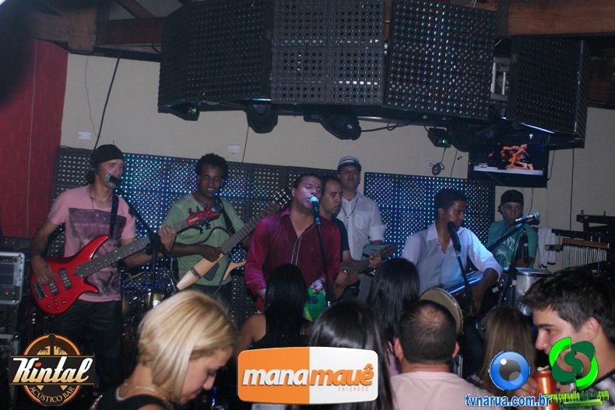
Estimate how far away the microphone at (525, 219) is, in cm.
490.0
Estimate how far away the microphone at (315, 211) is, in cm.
450.0
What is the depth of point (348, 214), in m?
5.380
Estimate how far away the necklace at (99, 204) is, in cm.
412.0
